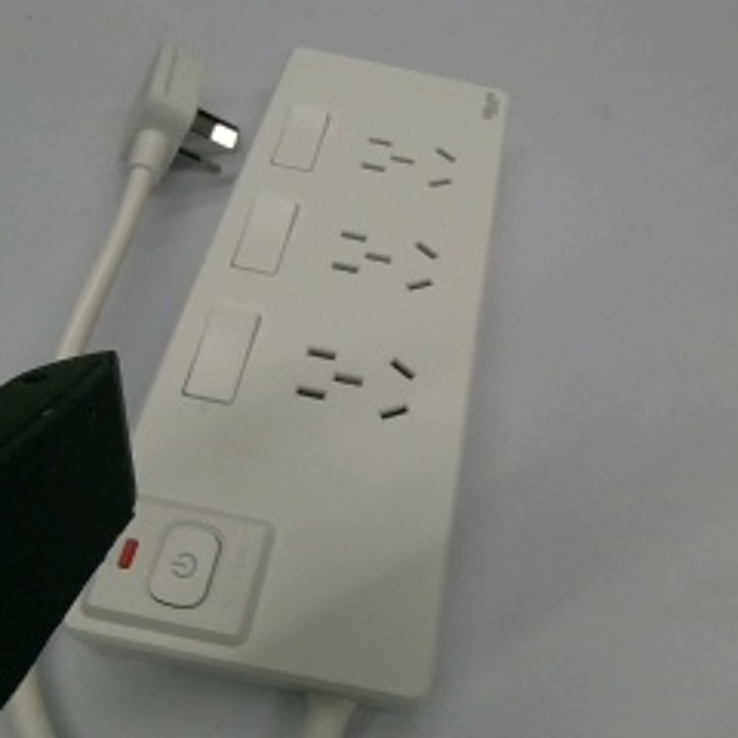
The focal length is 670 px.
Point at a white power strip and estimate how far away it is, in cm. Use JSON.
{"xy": [333, 385], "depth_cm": 18.5}
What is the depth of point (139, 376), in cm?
20.7
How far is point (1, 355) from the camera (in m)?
0.205
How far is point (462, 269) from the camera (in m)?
0.211
